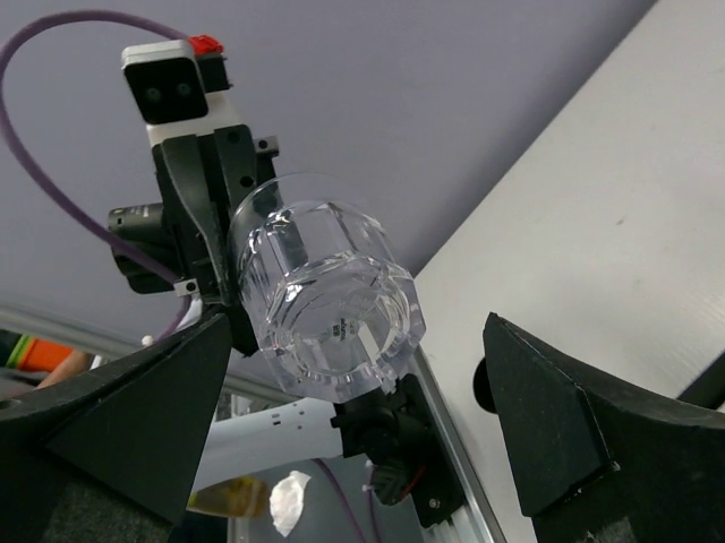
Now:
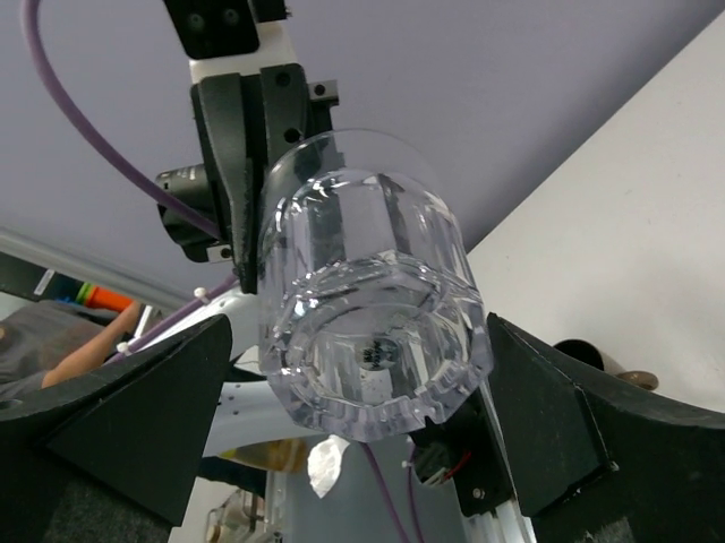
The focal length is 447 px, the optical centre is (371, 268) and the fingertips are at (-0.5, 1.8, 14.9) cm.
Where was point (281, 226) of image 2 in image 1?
[255, 249]
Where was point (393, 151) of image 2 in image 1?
[334, 185]
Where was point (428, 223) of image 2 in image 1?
[368, 233]
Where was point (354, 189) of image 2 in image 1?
[311, 213]
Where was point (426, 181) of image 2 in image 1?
[362, 206]
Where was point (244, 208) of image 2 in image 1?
[216, 240]
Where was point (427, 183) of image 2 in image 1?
[363, 208]
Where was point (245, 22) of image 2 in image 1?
[195, 93]
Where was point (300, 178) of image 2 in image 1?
[261, 214]
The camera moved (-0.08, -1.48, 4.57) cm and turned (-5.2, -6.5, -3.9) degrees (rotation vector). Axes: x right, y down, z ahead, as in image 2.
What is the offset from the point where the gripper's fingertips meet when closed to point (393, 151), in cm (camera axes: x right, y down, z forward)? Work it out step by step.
In image 1: (334, 185)
Lens distortion: small
Corrected for the turn = (334, 185) rotated by (5.2, 6.5, 3.9) degrees = (392, 142)
Parallax in y = 142 − 151 = -9 px, too small to triangulate
Estimated depth ≈ 16.7 cm
Right of the camera = (x − centre x) × depth ÷ focal length = (393 − 371) × 16.7 ÷ 447 = 0.8 cm
Down from the camera = (y − centre y) × depth ÷ focal length = (151 − 268) × 16.7 ÷ 447 = -4.4 cm
From the fingertips = (right, down, depth) − fingertips = (0.8, -4.4, 16.7) − (-0.5, 1.8, 14.9) = (1.3, -6.2, 1.8) cm
Between the fingers? no
